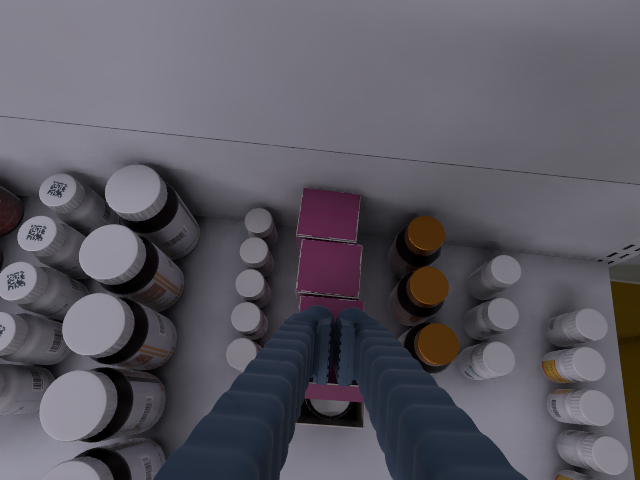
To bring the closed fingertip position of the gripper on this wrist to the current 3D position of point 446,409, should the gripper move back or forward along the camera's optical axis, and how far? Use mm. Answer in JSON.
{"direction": "back", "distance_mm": 154}

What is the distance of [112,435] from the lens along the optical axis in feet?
1.068

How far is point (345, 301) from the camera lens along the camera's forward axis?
1.128 feet

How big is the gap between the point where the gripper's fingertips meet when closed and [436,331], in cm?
10.5

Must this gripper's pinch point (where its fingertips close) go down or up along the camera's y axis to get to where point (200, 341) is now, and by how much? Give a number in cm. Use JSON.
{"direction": "down", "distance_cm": 3.2}

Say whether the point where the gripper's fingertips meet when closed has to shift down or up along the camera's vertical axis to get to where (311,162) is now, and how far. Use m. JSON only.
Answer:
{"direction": "up", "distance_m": 0.135}

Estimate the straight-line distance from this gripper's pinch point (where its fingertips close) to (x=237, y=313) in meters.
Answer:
0.127

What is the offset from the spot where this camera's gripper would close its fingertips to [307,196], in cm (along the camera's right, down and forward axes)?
(-2.1, -11.1, 8.3)

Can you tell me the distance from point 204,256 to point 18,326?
0.578ft

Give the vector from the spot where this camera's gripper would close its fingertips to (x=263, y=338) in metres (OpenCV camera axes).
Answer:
(-0.068, 0.030, 0.138)

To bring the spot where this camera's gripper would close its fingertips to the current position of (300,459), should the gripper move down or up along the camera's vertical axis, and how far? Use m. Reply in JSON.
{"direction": "down", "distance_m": 0.134}

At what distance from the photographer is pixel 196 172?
0.382 meters

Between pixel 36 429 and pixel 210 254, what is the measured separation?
23.2cm

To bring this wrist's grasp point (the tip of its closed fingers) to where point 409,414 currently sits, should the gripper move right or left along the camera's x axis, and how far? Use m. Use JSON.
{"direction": "right", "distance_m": 0.020}

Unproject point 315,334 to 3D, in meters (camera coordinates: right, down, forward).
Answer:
(-0.003, 0.059, 0.261)

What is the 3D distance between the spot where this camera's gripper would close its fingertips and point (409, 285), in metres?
0.104

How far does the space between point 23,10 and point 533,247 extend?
471mm

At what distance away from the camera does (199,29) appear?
0.226 m

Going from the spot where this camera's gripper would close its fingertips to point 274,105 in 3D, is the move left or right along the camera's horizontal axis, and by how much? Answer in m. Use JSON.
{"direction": "left", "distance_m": 0.040}

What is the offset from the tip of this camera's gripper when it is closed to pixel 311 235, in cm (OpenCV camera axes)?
(-1.7, -7.6, 7.0)
